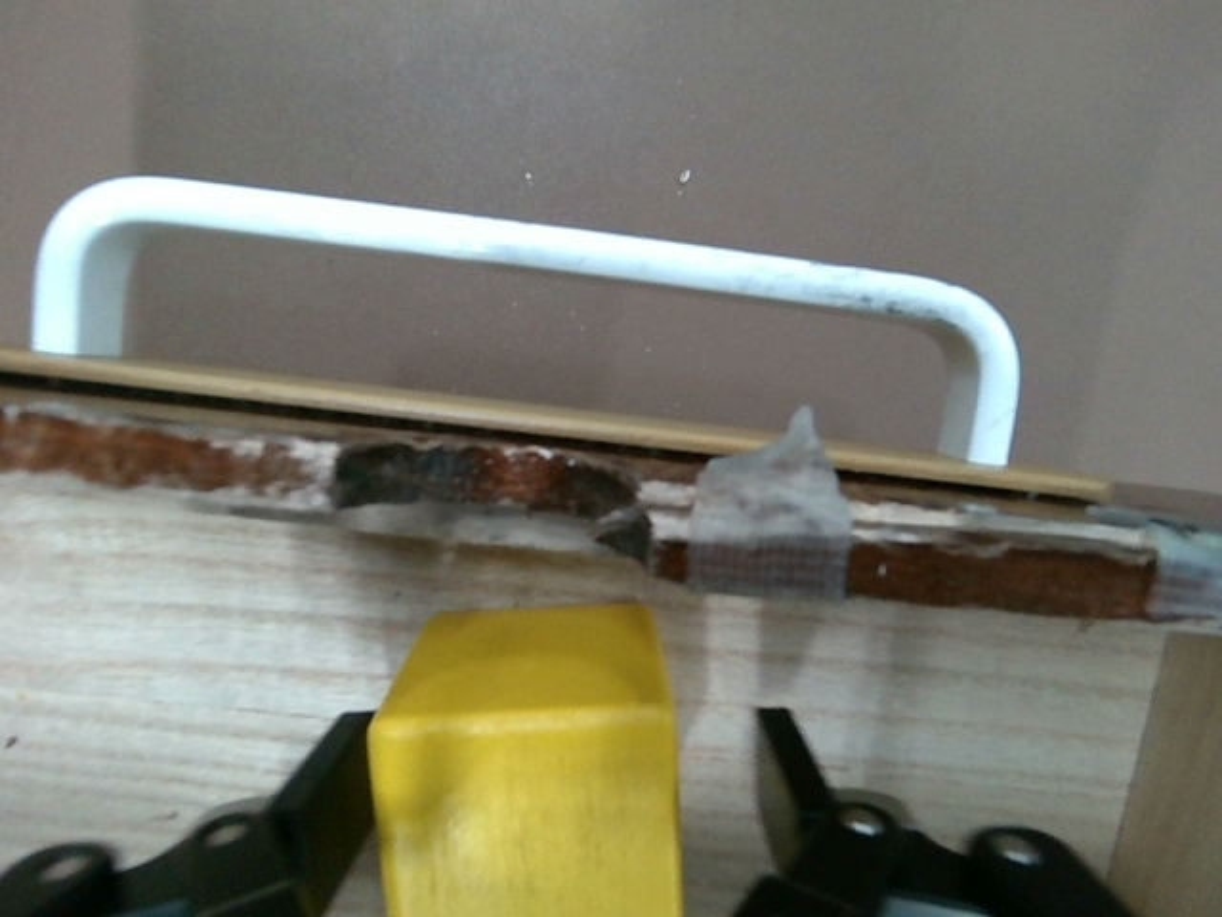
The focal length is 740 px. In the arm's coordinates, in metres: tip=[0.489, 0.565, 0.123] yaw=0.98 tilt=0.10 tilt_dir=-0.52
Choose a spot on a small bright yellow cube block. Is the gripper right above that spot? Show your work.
Small bright yellow cube block: pixel (529, 784)
Going straight down, the gripper lands at: (567, 730)
Error right in the picture ≈ -0.004 m
Error up in the picture ≈ 0.020 m (measured in the arm's xy plane; from this camera angle, the point appears below the landing spot)
Picture right, in the arm's axes = (cos(yaw), sin(yaw)) = (cos(0.98), sin(0.98)) = (0.557, 0.830)
Picture up, in the arm's axes = (-sin(yaw), cos(yaw)) = (-0.830, 0.557)
Move = error right * picture right + error up * picture up = -0.004 * (0.557, 0.830) + 0.020 * (-0.830, 0.557) = (-0.019, 0.008) m
Goal = tip + move = (0.489, 0.565) + (-0.019, 0.008) = (0.470, 0.573) m
Length of the move = sqrt((-0.019)^2 + 0.008^2) = 0.021 m
Lined up (within 0.02 m)? 0.021 >= 0.02, so no
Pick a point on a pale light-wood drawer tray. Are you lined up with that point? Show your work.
Pale light-wood drawer tray: pixel (231, 612)
Going straight down, the gripper lands at: (567, 730)
Error right in the picture ≈ -0.071 m
Error up in the picture ≈ 0.030 m
Picture right, in the arm's axes = (cos(yaw), sin(yaw)) = (cos(0.98), sin(0.98)) = (0.557, 0.830)
Picture up, in the arm's axes = (-sin(yaw), cos(yaw)) = (-0.830, 0.557)
Move = error right * picture right + error up * picture up = -0.071 * (0.557, 0.830) + 0.030 * (-0.830, 0.557) = (-0.064, -0.042) m
Goal = tip + move = (0.489, 0.565) + (-0.064, -0.042) = (0.425, 0.523) m
Length of the move = sqrt((-0.064)^2 + (-0.042)^2) = 0.077 m
Lined up (within 0.02 m)? 0.077 >= 0.02, so no
